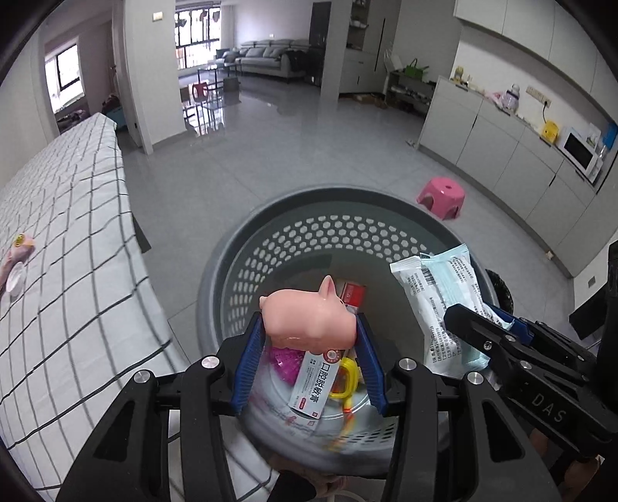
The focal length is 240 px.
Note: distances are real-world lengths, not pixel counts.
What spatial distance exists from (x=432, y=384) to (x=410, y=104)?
4014 millimetres

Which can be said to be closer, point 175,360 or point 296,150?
point 175,360

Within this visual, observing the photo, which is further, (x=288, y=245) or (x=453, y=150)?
(x=453, y=150)

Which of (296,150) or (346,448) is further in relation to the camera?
(296,150)

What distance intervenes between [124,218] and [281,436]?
20.6 centimetres

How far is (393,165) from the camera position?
68.78 inches

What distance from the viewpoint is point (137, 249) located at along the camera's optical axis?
0.460ft

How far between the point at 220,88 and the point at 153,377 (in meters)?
4.58

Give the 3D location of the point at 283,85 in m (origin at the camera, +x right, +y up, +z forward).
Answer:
(-0.449, 3.006, 3.287)

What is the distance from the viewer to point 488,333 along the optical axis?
0.321 ft

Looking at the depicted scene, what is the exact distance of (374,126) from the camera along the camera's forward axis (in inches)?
90.38

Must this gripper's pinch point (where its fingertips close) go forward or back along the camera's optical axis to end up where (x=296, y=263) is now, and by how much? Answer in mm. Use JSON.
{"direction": "forward", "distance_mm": 171}

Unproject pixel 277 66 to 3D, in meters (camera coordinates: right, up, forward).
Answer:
(-0.579, 3.458, 3.214)

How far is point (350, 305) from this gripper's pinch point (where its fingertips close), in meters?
0.18

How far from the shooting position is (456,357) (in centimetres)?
12.2

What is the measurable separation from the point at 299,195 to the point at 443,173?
2.11 m

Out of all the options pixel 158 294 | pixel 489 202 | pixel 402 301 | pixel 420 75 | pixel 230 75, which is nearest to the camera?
pixel 402 301

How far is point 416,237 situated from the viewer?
0.26 m

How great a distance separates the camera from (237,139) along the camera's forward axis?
5.953 ft

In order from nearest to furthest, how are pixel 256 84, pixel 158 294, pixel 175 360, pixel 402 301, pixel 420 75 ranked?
pixel 175 360
pixel 402 301
pixel 158 294
pixel 420 75
pixel 256 84

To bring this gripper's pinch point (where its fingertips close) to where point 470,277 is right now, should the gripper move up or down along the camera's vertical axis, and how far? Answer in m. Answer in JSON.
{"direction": "up", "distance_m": 0.021}

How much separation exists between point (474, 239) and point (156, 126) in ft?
8.98

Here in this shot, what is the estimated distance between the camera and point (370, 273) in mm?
321

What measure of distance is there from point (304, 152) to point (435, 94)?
52.32 inches

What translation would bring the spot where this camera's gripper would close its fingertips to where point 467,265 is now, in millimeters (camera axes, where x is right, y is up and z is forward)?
(122, 30, 23)

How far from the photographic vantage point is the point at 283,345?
10.7 centimetres

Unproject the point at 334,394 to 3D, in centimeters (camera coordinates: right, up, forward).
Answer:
(3.9, -20.8, 32.0)
